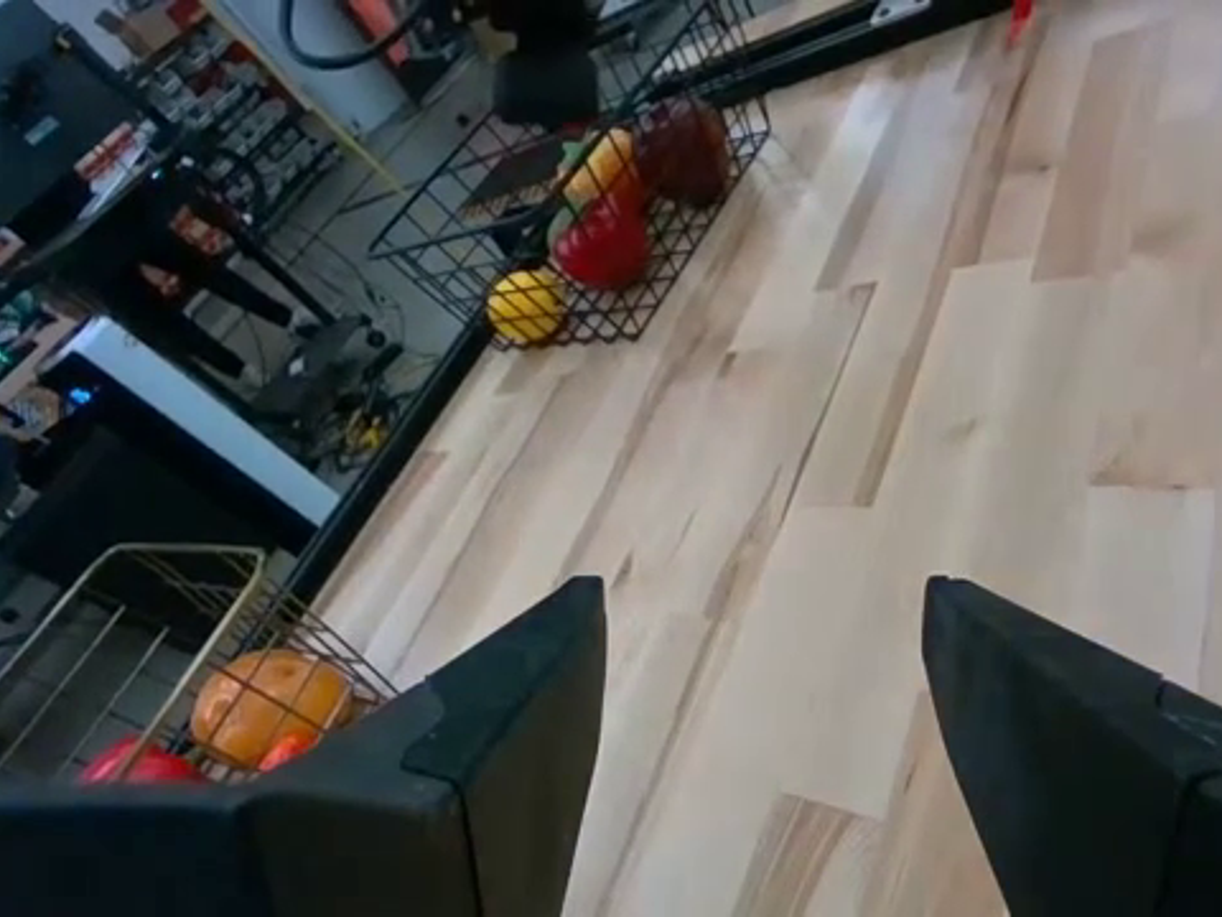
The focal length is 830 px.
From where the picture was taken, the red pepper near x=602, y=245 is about 59.3cm away.
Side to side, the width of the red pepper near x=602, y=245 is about 7.1cm.
